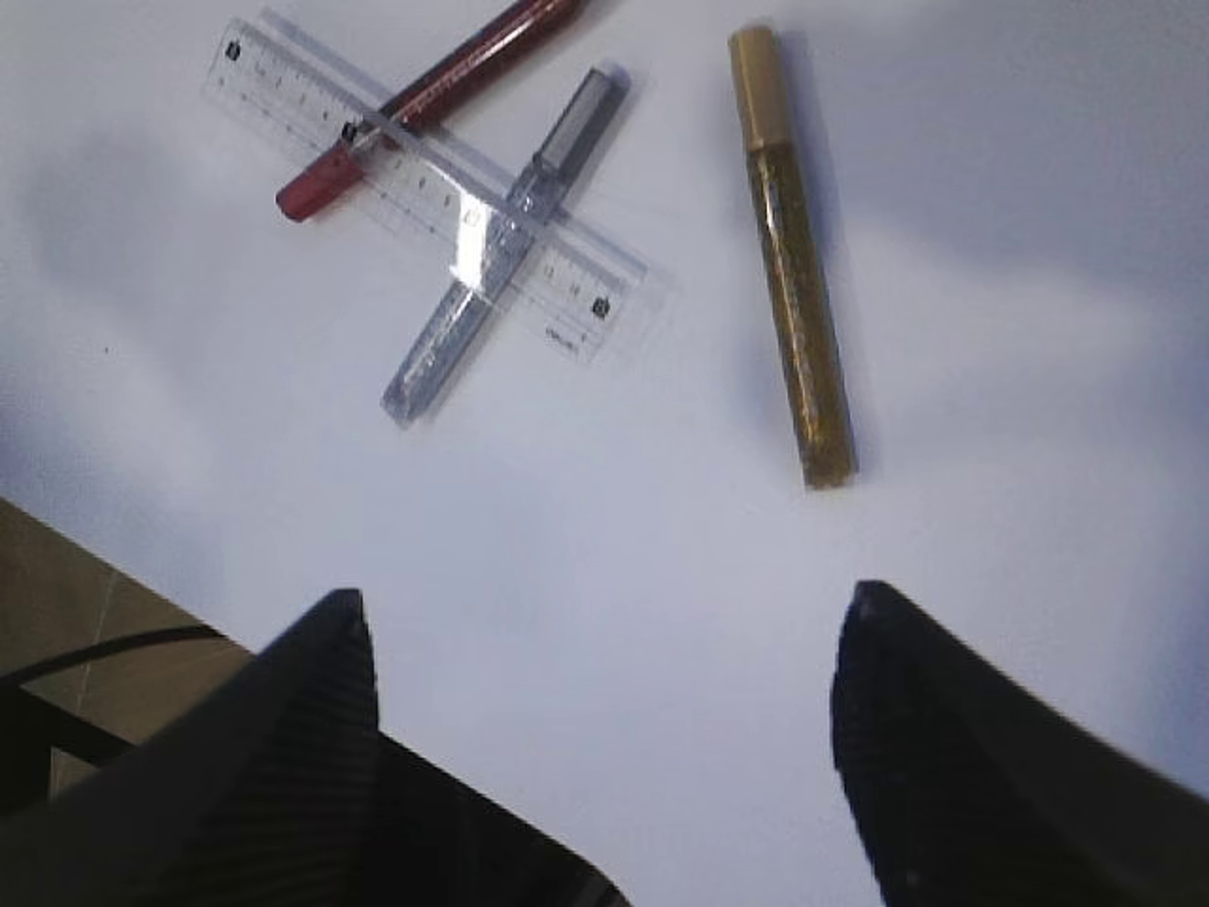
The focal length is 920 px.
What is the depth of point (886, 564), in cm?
27.7
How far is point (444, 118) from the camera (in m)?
0.30
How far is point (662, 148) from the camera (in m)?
0.28
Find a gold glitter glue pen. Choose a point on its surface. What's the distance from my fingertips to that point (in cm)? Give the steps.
Where the fingertips would meet: at (598, 612), depth ≈ 12.1 cm
Gold glitter glue pen: at (790, 259), depth ≈ 26.2 cm
Ahead = object depth - fingertip depth = 26.2 - 12.1 = 14.1 cm
Right of the fingertips ≈ 5.3 cm
Down from the fingertips ≈ -7.0 cm
Total distance = sqrt(ahead^2 + right^2 + down^2) = sqrt(14.1^2 + 5.3^2 + (-7.0)^2) = 16.6 cm
